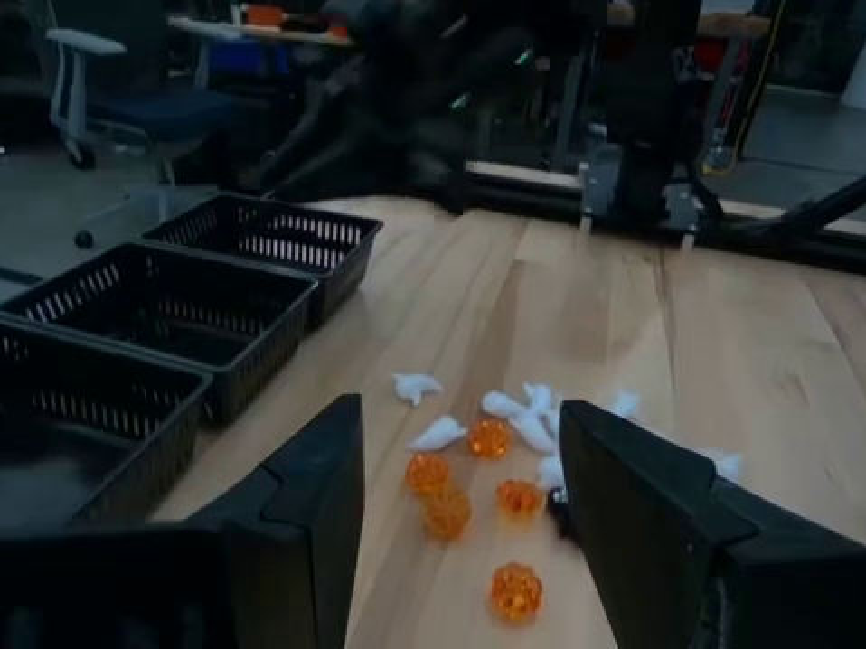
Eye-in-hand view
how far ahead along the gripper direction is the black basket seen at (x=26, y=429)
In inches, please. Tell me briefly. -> 7in ahead.
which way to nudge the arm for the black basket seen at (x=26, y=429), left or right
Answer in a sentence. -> Pretty sure it's left.
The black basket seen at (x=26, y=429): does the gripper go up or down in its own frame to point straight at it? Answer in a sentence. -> Move the gripper down.
